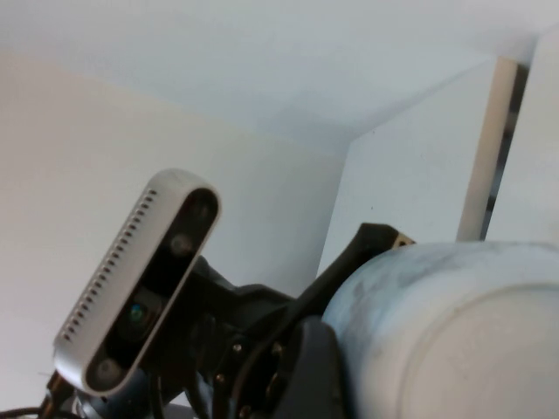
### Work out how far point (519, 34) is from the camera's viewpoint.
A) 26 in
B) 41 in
A

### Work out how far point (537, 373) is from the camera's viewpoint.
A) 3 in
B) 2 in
A

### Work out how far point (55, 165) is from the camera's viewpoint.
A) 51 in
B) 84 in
A

